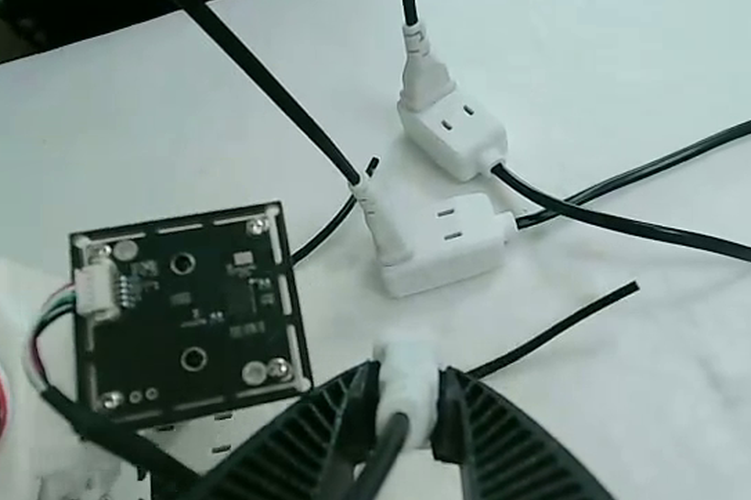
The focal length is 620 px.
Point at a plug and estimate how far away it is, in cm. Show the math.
Position in the image: (407, 369)
Opposite edges: (379, 390), (437, 390)
Size in the image = 437 - 379 = 58 px
Actual size ≈ 1.2 cm
Distance = focal length × actual size / size in the image = 620 × 1.2 / 58 = 12.8 cm
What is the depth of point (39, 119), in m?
0.371
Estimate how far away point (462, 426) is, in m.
0.112
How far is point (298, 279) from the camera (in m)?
0.279
